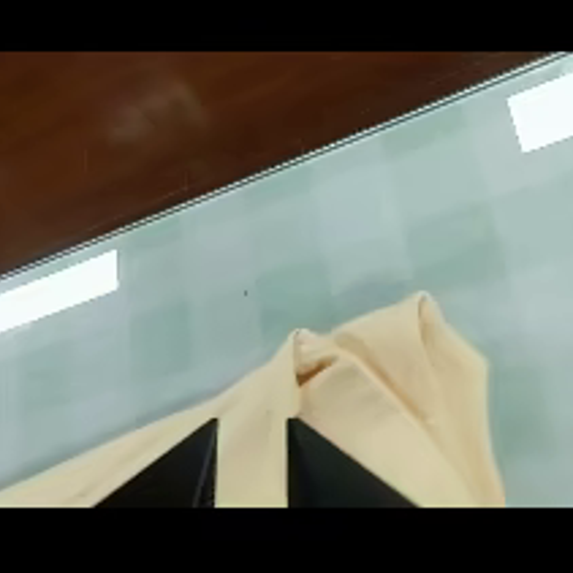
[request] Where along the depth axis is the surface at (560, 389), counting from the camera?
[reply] 254 millimeters
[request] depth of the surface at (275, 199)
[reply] 341 millimeters
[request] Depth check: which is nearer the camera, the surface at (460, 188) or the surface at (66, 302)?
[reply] the surface at (460, 188)
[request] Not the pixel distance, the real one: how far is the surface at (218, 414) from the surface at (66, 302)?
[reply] 134 millimeters
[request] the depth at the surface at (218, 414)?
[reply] 303 millimeters
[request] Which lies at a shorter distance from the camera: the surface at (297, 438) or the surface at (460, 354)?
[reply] the surface at (297, 438)
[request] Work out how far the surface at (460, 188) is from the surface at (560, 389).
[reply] 103 millimeters
